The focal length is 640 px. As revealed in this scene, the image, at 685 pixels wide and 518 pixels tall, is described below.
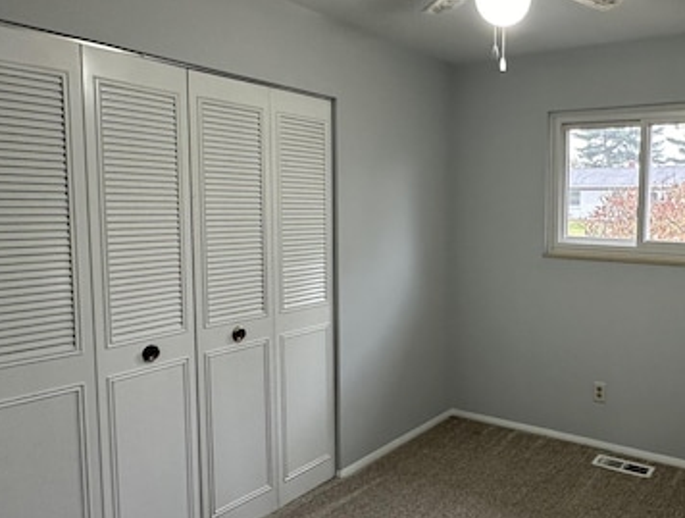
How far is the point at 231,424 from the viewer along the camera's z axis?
2.97 metres

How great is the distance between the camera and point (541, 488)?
327 cm

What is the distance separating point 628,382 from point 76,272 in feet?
9.78

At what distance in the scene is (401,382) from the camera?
13.2ft

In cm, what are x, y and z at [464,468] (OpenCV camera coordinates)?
(72, 123, 358)

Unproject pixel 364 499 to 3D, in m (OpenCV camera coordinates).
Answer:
(0.12, 1.26, 3.27)

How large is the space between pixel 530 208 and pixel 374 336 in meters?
1.30

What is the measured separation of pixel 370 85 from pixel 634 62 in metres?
1.51

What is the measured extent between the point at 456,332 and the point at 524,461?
1084mm

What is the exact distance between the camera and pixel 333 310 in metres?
3.52

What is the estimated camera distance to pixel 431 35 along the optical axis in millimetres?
3578

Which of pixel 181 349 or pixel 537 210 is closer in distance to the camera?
pixel 181 349

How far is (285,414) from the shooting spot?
3237 millimetres

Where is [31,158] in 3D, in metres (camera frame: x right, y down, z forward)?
(-0.99, -0.32, 2.28)

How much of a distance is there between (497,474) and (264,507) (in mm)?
1311

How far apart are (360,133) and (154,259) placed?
145cm

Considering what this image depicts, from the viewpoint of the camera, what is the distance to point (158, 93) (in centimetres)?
265

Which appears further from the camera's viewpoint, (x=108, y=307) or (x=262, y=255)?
(x=262, y=255)

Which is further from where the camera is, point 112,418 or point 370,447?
point 370,447

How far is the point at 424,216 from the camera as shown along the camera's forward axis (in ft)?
13.6

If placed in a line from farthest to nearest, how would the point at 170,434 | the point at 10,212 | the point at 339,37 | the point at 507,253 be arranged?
the point at 507,253
the point at 339,37
the point at 170,434
the point at 10,212

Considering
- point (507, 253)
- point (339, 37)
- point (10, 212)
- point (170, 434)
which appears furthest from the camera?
point (507, 253)

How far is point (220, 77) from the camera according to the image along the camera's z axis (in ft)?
9.44
